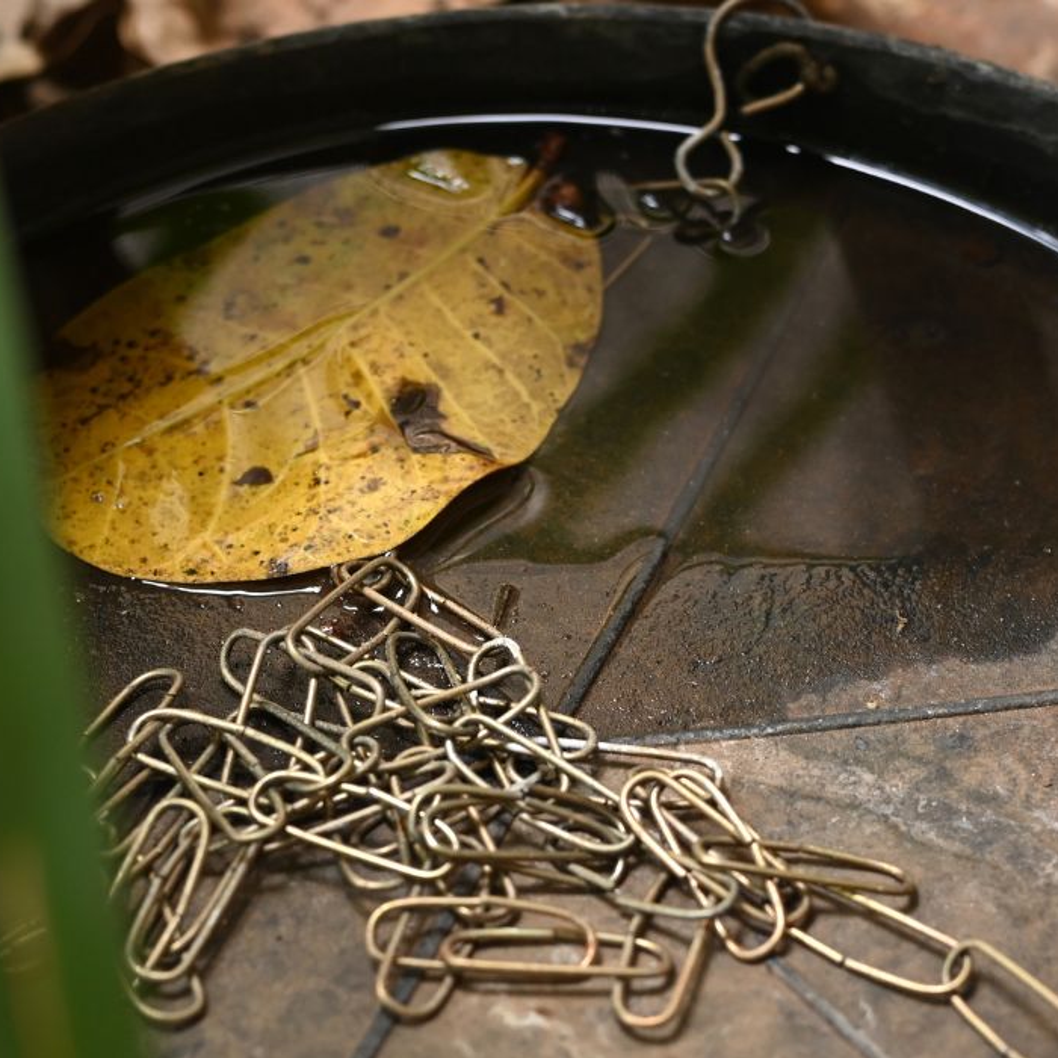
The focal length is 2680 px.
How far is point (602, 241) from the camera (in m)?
0.56
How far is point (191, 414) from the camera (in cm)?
52.2
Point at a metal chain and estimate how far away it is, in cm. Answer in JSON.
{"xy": [466, 827], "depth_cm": 46.1}
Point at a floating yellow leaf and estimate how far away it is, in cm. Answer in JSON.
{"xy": [319, 372], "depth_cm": 53.0}
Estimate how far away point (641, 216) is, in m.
0.57
